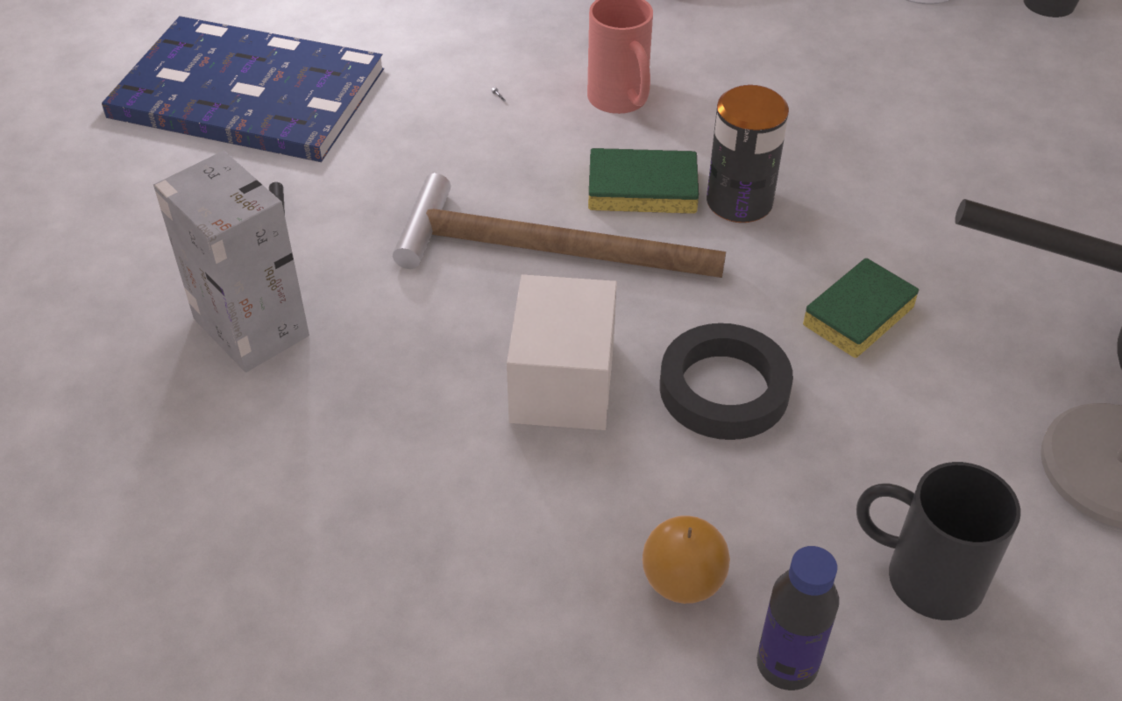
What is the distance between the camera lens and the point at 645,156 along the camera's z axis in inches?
50.57

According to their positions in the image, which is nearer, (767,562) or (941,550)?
(941,550)

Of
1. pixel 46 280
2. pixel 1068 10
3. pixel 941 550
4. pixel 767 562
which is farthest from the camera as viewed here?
pixel 1068 10

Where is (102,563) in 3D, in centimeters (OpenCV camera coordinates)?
(-35.4, 16.5, 98.9)

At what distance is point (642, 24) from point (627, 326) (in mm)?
340

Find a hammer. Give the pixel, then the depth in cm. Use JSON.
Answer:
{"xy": [539, 237], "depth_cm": 120.8}

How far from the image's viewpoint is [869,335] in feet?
3.693

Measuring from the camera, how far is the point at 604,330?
1.051 m

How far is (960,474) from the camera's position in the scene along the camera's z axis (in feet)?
3.084

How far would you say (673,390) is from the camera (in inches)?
42.44

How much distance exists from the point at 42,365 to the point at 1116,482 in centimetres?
90.9

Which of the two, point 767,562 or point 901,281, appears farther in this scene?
point 901,281

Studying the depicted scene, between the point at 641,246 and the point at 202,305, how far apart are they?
1.309 ft

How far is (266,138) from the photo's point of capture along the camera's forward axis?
1.312m

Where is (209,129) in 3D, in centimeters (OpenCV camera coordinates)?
(-36.5, -22.9, 132.8)

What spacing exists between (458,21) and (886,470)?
75.4 cm

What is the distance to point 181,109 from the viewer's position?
1340 mm

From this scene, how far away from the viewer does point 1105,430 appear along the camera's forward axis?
3.473 ft
